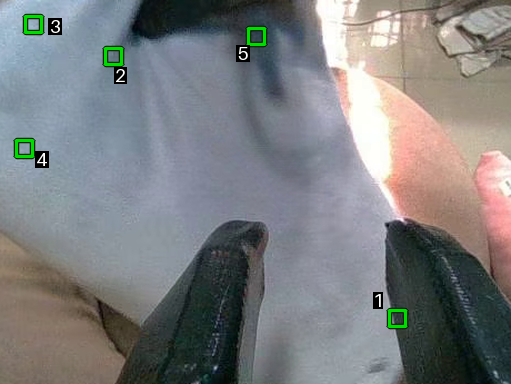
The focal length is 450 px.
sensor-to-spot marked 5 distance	22.5 cm
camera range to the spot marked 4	18.4 cm
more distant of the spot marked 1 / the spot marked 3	The spot marked 3
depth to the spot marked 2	19.3 cm
